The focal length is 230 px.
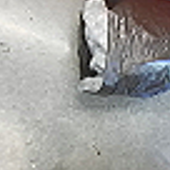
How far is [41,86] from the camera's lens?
0.656 metres

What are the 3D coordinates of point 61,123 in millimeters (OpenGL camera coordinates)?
(-67, -112, -660)

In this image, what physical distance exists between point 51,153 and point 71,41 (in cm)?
33.2

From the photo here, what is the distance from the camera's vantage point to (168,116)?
29.15 inches

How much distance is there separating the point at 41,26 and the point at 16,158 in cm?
37.8

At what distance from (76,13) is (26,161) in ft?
1.478

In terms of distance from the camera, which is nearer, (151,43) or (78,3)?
(151,43)

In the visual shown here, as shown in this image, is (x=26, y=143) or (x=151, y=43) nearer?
(x=151, y=43)

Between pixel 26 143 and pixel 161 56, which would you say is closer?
pixel 161 56

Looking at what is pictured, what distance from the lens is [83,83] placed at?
598mm

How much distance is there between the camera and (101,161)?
676mm

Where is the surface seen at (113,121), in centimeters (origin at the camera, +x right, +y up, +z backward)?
(9.0, -11.3, -69.4)

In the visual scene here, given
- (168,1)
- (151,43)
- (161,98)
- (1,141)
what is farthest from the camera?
(161,98)

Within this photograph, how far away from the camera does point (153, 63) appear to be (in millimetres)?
473

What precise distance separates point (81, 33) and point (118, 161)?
0.404 metres

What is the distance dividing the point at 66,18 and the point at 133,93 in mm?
311

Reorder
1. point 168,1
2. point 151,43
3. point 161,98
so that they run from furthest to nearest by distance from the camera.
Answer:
point 161,98 → point 168,1 → point 151,43

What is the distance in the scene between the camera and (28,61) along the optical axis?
0.654 m

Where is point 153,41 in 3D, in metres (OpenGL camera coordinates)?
(0.143, 0.091, -0.464)

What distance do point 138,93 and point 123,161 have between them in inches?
10.15

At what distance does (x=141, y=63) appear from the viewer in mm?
469

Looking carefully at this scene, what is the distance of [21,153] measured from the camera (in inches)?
25.00

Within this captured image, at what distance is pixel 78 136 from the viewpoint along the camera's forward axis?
0.667 metres
